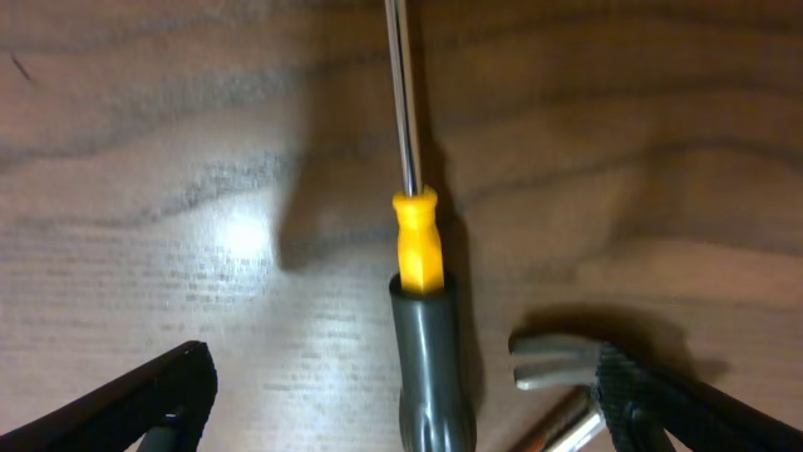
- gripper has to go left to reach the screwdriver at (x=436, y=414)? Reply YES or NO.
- NO
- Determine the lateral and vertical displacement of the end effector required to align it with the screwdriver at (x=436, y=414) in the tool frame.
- right by 0.011 meters, down by 0.026 meters
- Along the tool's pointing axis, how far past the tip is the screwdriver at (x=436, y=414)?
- 0.010 meters
